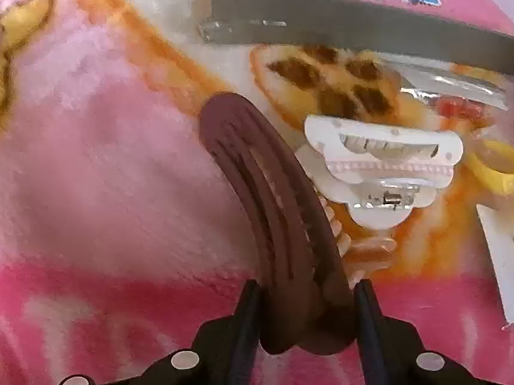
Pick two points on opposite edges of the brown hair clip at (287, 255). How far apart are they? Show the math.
Physical size ≈ 10.0 cm
Edges: (240, 95), (317, 354)
Size in the image = sqrt((317 - 240)^2 + (354 - 95)^2) = 270 px
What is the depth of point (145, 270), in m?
0.128
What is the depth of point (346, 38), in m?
0.205
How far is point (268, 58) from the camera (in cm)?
19.4
